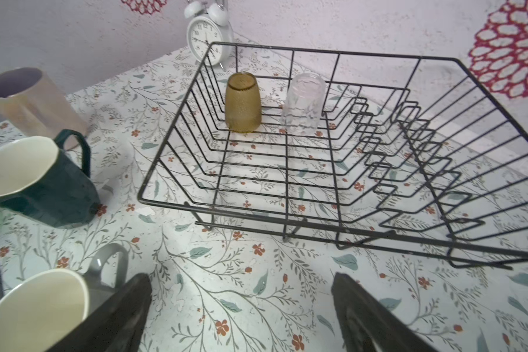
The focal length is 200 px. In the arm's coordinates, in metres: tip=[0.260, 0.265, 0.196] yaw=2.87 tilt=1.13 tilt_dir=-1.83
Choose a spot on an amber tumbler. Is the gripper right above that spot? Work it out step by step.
Amber tumbler: pixel (243, 109)
Going straight down, the gripper lands at: (246, 319)
Gap right in the image ≈ -0.003 m
Gap up in the image ≈ 0.277 m
Image right, in the arm's axes = (cos(yaw), sin(yaw)) = (cos(2.87), sin(2.87)) = (-0.963, 0.268)
Image up, in the arm's axes = (-sin(yaw), cos(yaw)) = (-0.268, -0.963)
Move = gap right · image right + gap up · image up = -0.003 · (-0.963, 0.268) + 0.277 · (-0.268, -0.963) = (-0.071, -0.268) m
New position = tip + move = (0.260, 0.265) + (-0.071, -0.268) = (0.189, -0.003) m
Distance to move = √((-0.071)² + (-0.268)²) = 0.277 m
Lined up (within 0.02 m)? 0.277 ≥ 0.02, so no
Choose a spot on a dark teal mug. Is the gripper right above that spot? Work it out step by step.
Dark teal mug: pixel (33, 192)
Going straight down, the gripper lands at: (246, 319)
Gap right in the image ≈ -0.234 m
Gap up in the image ≈ 0.099 m
Image right, in the arm's axes = (cos(yaw), sin(yaw)) = (cos(2.87), sin(2.87)) = (-0.963, 0.268)
Image up, in the arm's axes = (-sin(yaw), cos(yaw)) = (-0.268, -0.963)
Move = gap right · image right + gap up · image up = -0.234 · (-0.963, 0.268) + 0.099 · (-0.268, -0.963) = (0.199, -0.158) m
New position = tip + move = (0.260, 0.265) + (0.199, -0.158) = (0.459, 0.107) m
Distance to move = √(0.199² + (-0.158)²) = 0.254 m
Lined up (within 0.02 m)? 0.254 ≥ 0.02, so no
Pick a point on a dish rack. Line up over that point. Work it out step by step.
Dish rack: pixel (405, 177)
Going straight down, the gripper lands at: (246, 319)
Gap right in the image ≈ 0.282 m
Gap up in the image ≈ 0.195 m
Image right, in the arm's axes = (cos(yaw), sin(yaw)) = (cos(2.87), sin(2.87)) = (-0.963, 0.268)
Image up, in the arm's axes = (-sin(yaw), cos(yaw)) = (-0.268, -0.963)
Move = gap right · image right + gap up · image up = 0.282 · (-0.963, 0.268) + 0.195 · (-0.268, -0.963) = (-0.324, -0.112) m
New position = tip + move = (0.260, 0.265) + (-0.324, -0.112) = (-0.064, 0.153) m
Distance to move = √((-0.324)² + (-0.112)²) = 0.343 m
Lined up already (within 0.02 m)? 0.343 ≥ 0.02, so no
